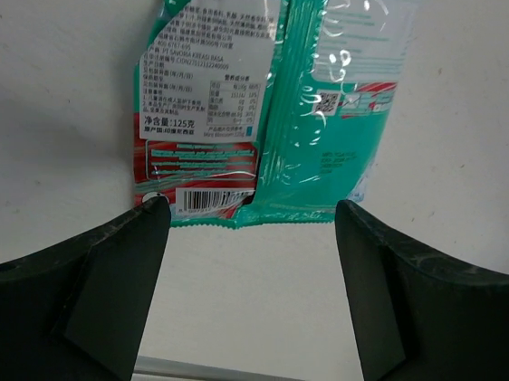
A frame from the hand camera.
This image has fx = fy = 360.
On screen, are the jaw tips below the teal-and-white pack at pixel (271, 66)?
yes
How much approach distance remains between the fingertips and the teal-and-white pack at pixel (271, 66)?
3.8 centimeters
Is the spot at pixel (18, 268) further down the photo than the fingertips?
yes
